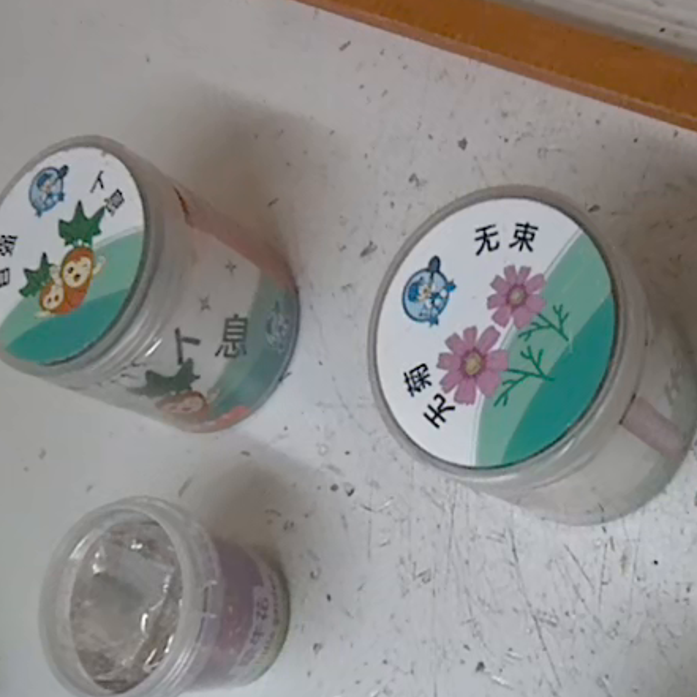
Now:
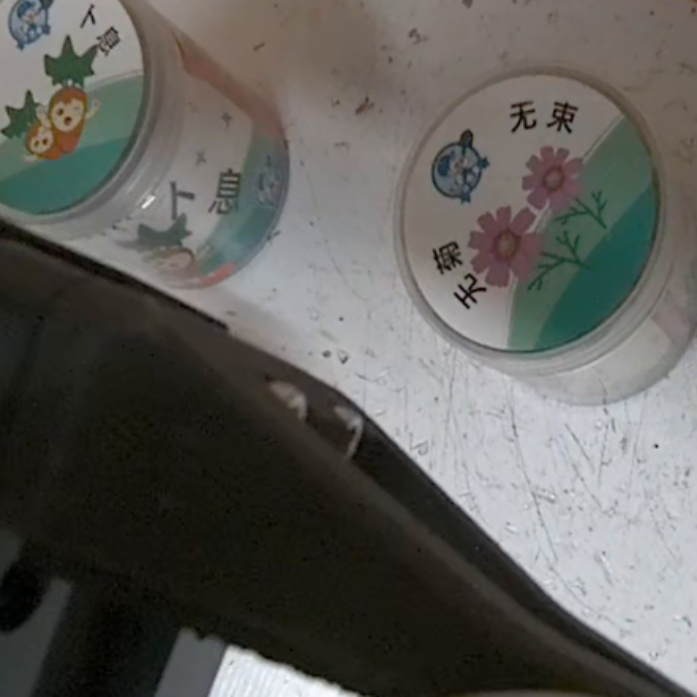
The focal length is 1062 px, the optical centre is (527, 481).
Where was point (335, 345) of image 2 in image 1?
[342, 478]
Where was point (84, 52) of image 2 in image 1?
[93, 214]
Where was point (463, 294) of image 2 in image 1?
[433, 414]
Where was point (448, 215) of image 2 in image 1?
[418, 339]
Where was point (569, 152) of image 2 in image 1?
[531, 269]
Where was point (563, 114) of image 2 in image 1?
[524, 234]
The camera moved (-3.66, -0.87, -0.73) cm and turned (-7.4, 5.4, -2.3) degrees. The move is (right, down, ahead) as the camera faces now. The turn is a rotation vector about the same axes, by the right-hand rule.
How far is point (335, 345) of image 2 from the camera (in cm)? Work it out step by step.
Match in image 1: (342, 478)
Lens distortion: small, but non-square pixels can throw off triangulation
Depth by eye ≈ 41.6 cm
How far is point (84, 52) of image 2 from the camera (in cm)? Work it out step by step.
Match in image 1: (93, 214)
Lens distortion: small, but non-square pixels can throw off triangulation
Depth by eye ≈ 35.3 cm
